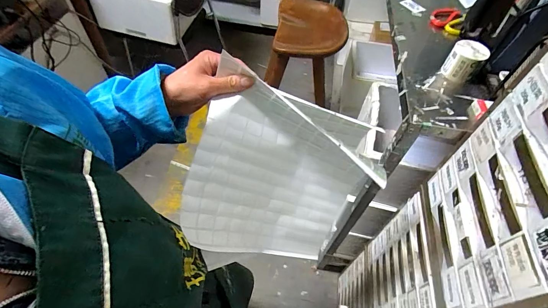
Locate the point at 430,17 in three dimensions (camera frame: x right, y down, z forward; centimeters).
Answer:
(41.1, -36.1, 78.6)

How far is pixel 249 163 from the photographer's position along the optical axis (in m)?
0.43

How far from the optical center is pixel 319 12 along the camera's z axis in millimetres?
1246

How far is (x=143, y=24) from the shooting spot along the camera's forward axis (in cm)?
151.1

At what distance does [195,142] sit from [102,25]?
789 millimetres

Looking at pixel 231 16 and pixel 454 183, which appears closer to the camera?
pixel 454 183

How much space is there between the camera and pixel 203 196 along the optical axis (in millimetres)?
396

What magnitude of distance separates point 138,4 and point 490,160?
1567 mm

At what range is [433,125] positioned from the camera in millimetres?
559

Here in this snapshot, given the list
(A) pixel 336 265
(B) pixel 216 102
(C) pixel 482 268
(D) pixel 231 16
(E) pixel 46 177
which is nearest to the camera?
(E) pixel 46 177

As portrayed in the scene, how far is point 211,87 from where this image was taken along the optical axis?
396 millimetres

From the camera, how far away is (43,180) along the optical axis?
20.4cm

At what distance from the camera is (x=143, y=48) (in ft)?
5.56

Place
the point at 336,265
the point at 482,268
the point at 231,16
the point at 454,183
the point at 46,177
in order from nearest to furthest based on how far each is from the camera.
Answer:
the point at 46,177
the point at 482,268
the point at 454,183
the point at 336,265
the point at 231,16

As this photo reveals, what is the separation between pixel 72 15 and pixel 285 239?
5.733 ft

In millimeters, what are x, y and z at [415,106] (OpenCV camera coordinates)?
(275, -94, 582)

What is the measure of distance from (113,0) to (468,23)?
60.25 inches

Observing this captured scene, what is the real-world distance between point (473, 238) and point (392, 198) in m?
0.41

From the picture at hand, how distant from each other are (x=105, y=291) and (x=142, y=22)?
1.60 meters

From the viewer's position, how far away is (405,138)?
590mm

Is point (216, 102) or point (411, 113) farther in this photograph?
point (411, 113)

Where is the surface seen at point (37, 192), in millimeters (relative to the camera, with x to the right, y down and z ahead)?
(-155, 25, 196)

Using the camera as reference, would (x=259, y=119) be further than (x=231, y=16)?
No
